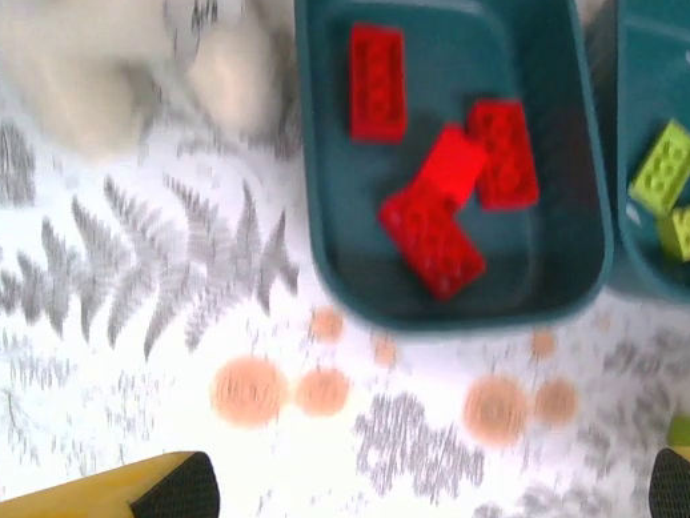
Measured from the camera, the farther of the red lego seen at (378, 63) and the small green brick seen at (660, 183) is the small green brick.
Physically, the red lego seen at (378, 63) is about 2.8 inches in length.
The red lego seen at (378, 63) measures 1.3 inches across.
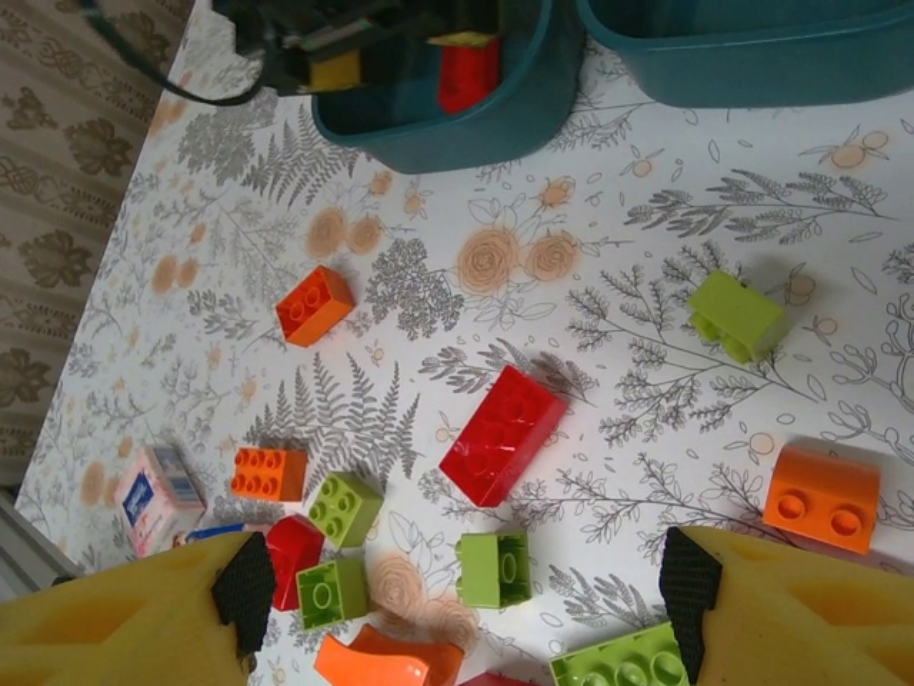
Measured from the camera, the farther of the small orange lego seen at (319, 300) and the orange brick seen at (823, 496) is the small orange lego.
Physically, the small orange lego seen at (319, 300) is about 2.2 inches in length.
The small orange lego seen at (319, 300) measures 1.5 inches across.
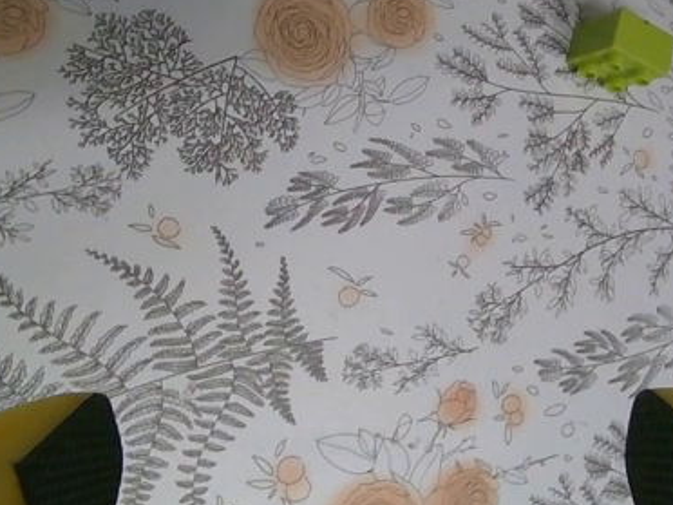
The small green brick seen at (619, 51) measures 1.7 inches across.
